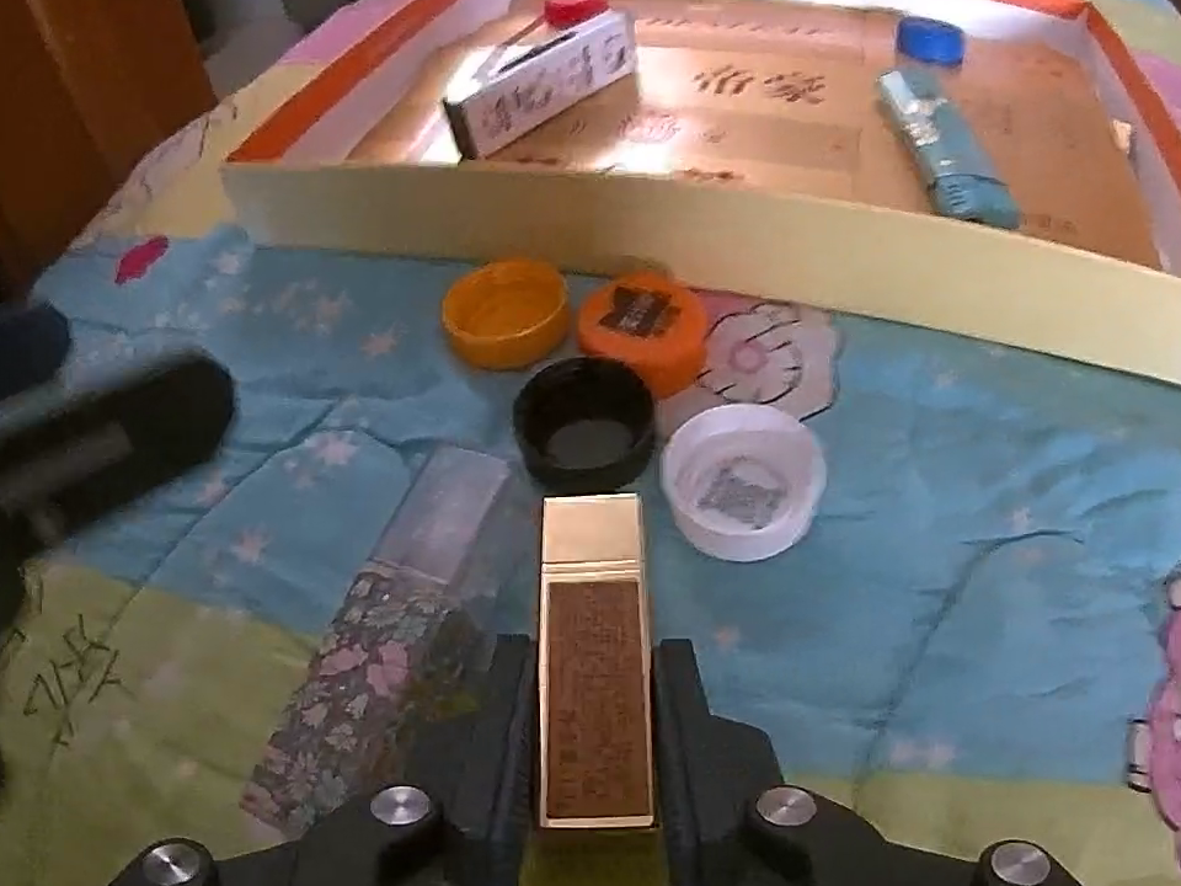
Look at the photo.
Which is the more faraway one, the gold box at pixel (598, 756) or the blue bottle cap at pixel (919, 38)? Looks like the blue bottle cap.
Let me know the depth of the brown label at pixel (598, 672). [centimeters] Roughly is fine. Approximately 11 centimetres.
Is the gold box at pixel (598, 756) more than 2.7 centimetres wide, edge to edge? Answer yes or no. no
